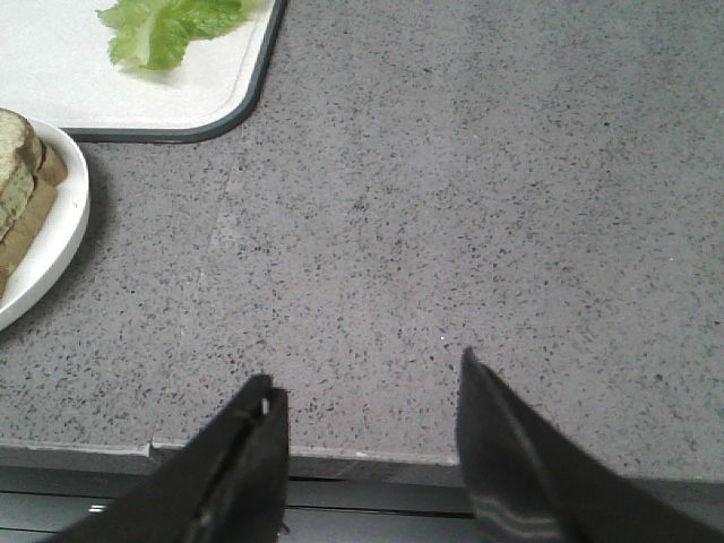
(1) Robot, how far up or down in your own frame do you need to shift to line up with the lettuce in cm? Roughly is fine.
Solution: up by 8
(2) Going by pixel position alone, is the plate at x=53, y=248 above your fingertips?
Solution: yes
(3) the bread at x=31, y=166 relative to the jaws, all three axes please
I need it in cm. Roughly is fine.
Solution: left by 19, up by 1, forward by 22
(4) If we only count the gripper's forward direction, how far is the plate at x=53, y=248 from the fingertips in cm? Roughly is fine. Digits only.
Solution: 20
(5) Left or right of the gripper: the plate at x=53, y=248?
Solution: left
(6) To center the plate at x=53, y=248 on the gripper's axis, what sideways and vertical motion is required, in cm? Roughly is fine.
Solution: left by 17, down by 3
